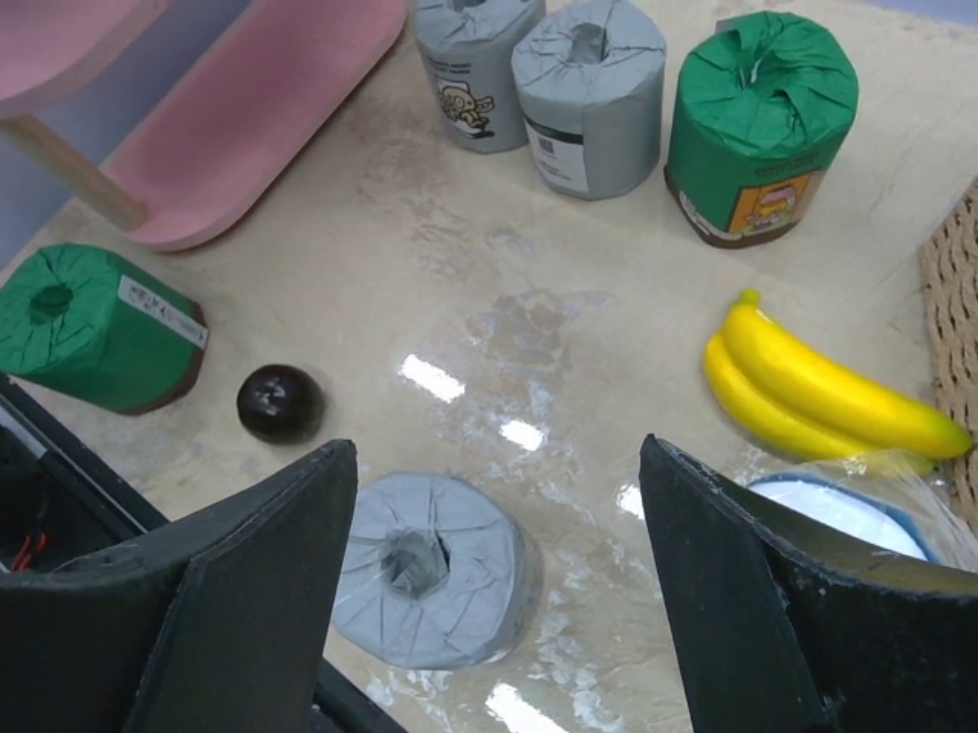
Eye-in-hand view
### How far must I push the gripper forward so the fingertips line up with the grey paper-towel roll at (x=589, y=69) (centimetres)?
around 34.9 cm

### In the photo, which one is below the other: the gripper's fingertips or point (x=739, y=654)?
point (x=739, y=654)

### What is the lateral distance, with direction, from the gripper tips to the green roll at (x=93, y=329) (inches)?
left 11.4 in

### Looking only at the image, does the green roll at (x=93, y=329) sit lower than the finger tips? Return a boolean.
false

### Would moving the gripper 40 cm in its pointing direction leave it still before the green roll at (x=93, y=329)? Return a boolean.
false

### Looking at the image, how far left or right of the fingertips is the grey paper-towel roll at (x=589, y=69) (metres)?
right 0.062 m

